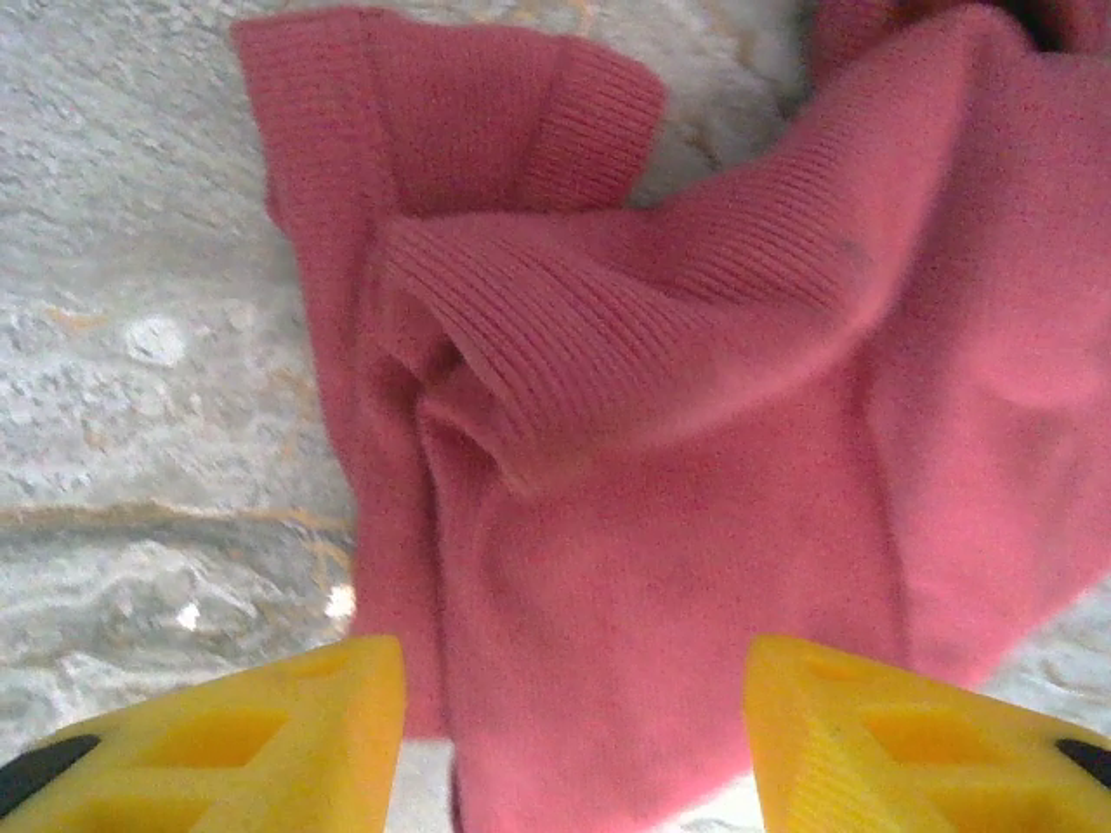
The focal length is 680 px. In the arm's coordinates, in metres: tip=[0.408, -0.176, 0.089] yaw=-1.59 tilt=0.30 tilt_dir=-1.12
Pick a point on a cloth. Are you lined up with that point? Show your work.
Cloth: at (691, 490)
Going straight down, the gripper lands at: (526, 559)
Offset right in the image ≈ 0.035 m
Offset up in the image ≈ 0.006 m
Image right, in the arm's axes = (cos(yaw), sin(yaw)) = (cos(-1.59), sin(-1.59)) = (-0.019, -1.000)
Image up, in the arm's axes = (-sin(yaw), cos(yaw)) = (1.000, -0.019)
Move = offset right × image right + offset up × image up = 0.035 × (-0.019, -1.000) + 0.006 × (1.000, -0.019) = (0.005, -0.035) m
Target = tip + move = (0.408, -0.176) + (0.005, -0.035) = (0.413, -0.211) m
Distance to move = √(0.005² + (-0.035)²) = 0.035 m
Lined up (within 0.02 m)? 0.035 ≥ 0.02, so no
